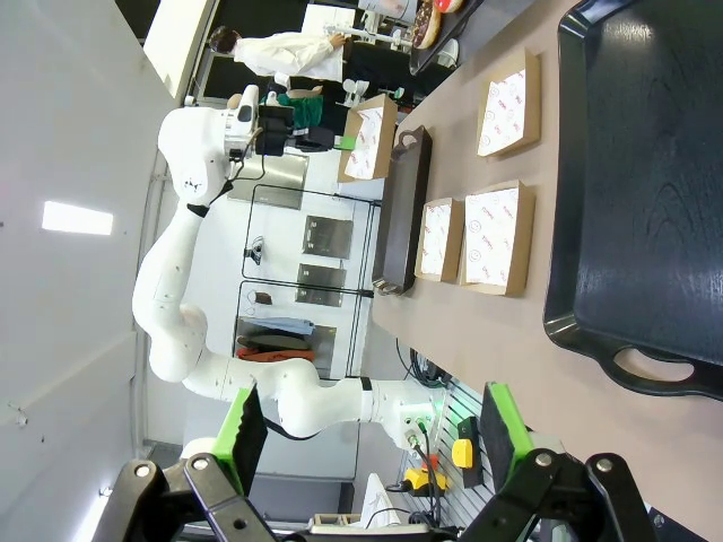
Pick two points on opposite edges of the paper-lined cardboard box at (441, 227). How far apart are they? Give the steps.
Real size ~ 14.6 cm
Edges: (434, 281), (446, 199)
Apparent size = sqrt((446 - 434)**2 + (281 - 199)**2) = 83 px
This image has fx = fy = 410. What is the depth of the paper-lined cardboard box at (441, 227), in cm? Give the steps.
Depth = focal length * real size / apparent size = 410 * 14.6 / 83 = 72.1 cm
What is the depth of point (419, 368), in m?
1.062
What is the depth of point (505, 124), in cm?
52.4
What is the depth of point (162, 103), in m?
3.553
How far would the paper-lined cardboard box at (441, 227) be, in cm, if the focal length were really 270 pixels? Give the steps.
Depth = focal length * real size / apparent size = 270 * 14.6 / 83 = 47.5 cm
